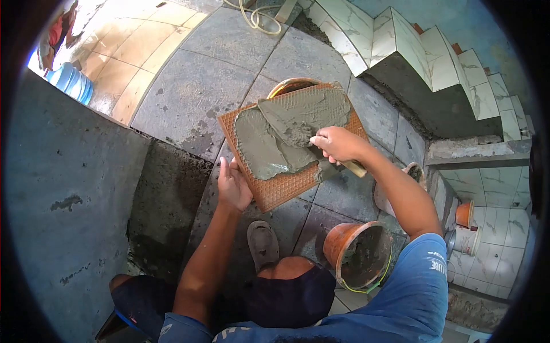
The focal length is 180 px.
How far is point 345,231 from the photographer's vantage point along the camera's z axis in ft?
1.98

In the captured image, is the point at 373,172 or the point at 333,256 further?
the point at 333,256

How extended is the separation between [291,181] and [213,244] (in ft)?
0.77

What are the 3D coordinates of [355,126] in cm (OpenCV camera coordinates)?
(25.1, -15.1, 49.1)

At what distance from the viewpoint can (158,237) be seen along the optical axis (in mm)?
541

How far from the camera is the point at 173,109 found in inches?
21.77

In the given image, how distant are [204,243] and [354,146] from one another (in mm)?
356

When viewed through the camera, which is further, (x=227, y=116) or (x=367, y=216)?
(x=367, y=216)

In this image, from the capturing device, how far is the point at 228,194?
1.193 feet

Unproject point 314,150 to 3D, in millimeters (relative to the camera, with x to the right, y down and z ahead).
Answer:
(101, -63, 437)

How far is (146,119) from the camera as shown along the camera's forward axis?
0.53 meters

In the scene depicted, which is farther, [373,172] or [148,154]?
[148,154]

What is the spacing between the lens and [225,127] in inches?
15.78

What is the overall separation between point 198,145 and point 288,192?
372 millimetres

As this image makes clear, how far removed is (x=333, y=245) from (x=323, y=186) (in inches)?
9.36

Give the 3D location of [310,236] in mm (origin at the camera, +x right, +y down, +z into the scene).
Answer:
(145, 250, 679)

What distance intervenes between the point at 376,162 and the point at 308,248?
511mm

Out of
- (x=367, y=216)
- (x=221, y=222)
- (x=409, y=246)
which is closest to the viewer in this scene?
(x=409, y=246)

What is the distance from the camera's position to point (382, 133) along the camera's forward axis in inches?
31.41

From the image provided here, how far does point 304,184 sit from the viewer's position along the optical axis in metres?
0.44

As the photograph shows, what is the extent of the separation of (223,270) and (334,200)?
0.54 metres

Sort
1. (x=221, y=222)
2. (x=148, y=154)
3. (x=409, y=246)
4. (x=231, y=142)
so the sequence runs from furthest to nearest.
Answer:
(x=148, y=154)
(x=231, y=142)
(x=221, y=222)
(x=409, y=246)

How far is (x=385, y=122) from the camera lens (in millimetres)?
809
